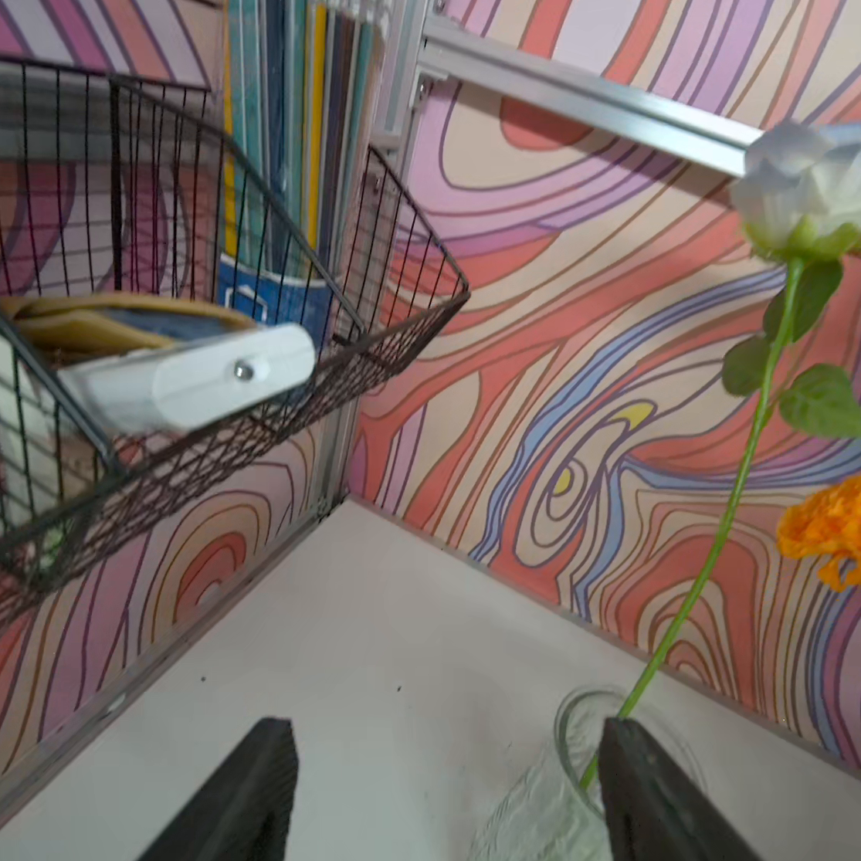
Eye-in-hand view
Question: What is the forward (approach-axis) distance from the jaw tips to the green flower stem at x=793, y=262?
a: 16.0 cm
b: 22.9 cm
Answer: b: 22.9 cm

Question: Gripper needs to go left or right to reach the green flower stem at x=793, y=262?
a: left
b: right
Answer: b: right

Question: To aim at the white rose at x=824, y=175, where should the TCP go, across and up or down?
a: right by 17.9 cm, then up by 8.8 cm
b: right by 17.9 cm, then down by 8.8 cm
c: left by 17.9 cm, then up by 8.8 cm
d: left by 17.9 cm, then down by 8.8 cm
Answer: a: right by 17.9 cm, then up by 8.8 cm

